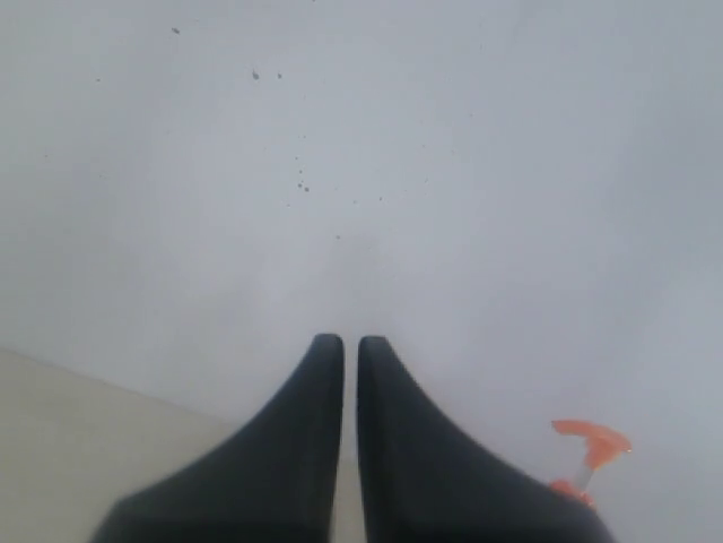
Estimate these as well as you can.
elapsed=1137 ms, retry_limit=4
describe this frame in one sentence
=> Two dark gripper fingers point towards a pale, speckled wall-like surface, with a beige area at lower left and a bright orange object at lower right.
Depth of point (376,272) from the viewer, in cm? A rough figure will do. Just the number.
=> 70
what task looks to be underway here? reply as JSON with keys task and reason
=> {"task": "unclear", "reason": "the gripper isn't visibly holding anything and no specific action can be made out"}
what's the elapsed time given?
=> 1137 ms
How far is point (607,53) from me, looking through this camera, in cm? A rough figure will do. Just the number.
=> 64
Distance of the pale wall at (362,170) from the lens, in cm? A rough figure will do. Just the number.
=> 66
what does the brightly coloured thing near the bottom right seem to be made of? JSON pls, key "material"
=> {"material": "probably plastic"}
